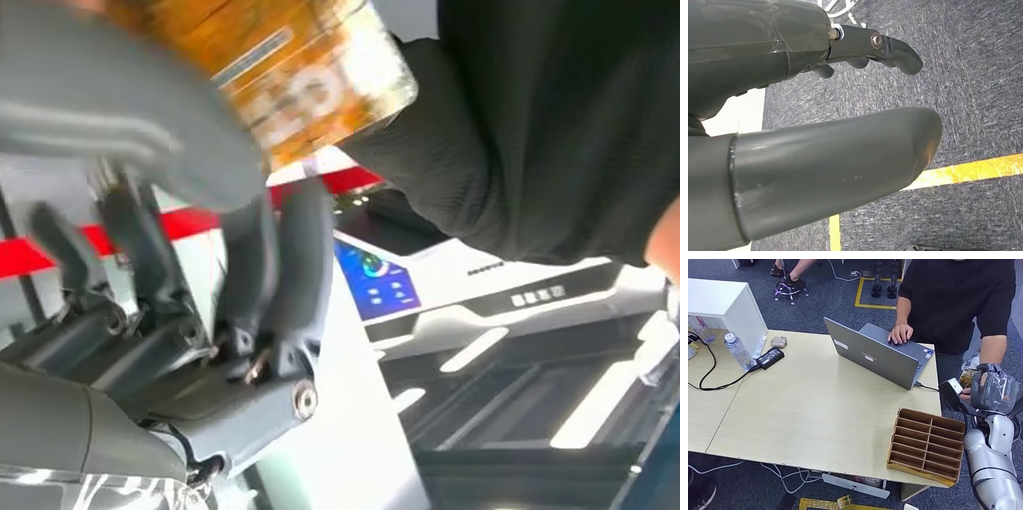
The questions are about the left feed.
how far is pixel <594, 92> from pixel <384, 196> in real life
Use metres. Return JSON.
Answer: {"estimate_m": 0.572}
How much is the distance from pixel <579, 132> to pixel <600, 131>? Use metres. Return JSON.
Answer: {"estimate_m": 0.015}
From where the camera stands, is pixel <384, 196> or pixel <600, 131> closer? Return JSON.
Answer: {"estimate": "pixel <600, 131>"}
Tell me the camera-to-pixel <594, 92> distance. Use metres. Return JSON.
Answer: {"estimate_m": 0.484}
